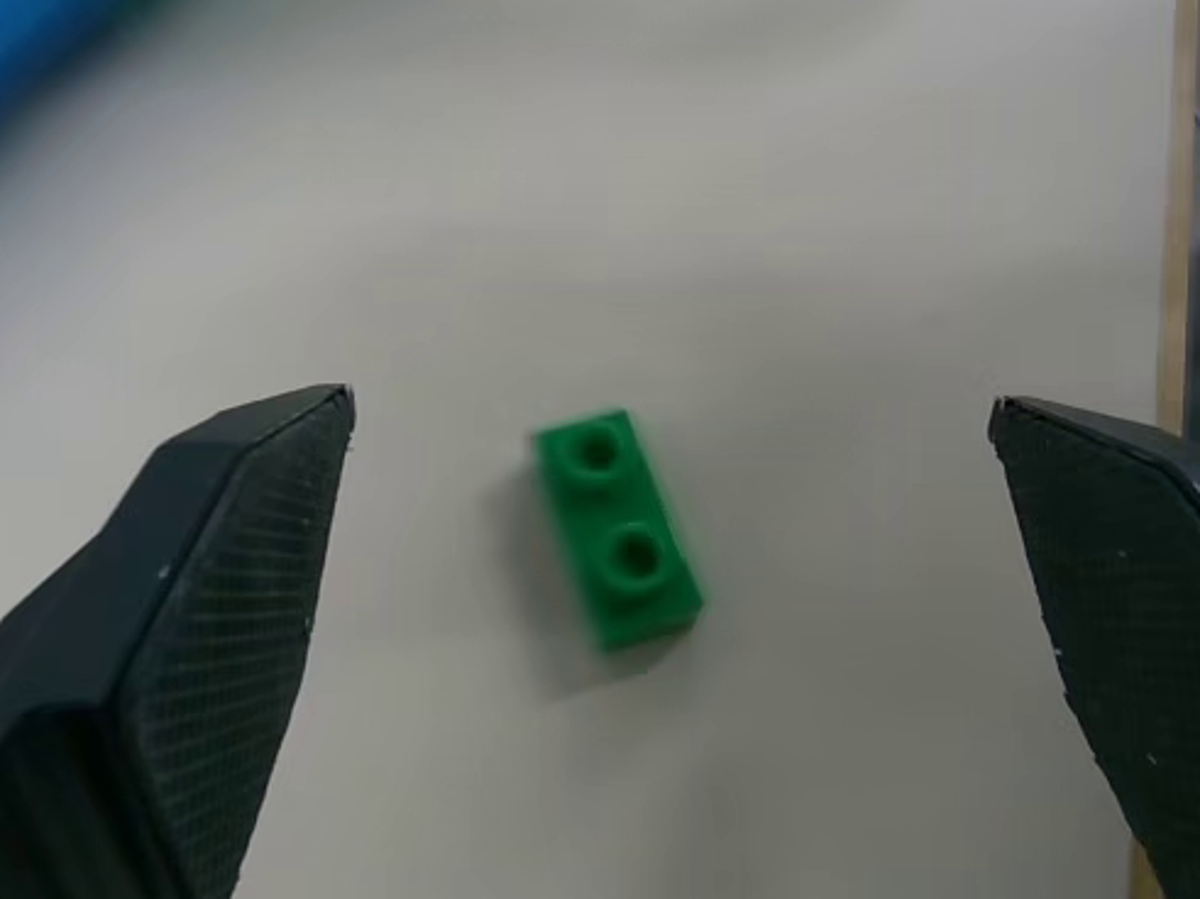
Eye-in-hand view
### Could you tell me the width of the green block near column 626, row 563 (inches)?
0.6 inches

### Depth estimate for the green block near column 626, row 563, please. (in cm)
13.6 centimeters

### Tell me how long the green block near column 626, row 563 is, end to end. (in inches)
1.3 inches

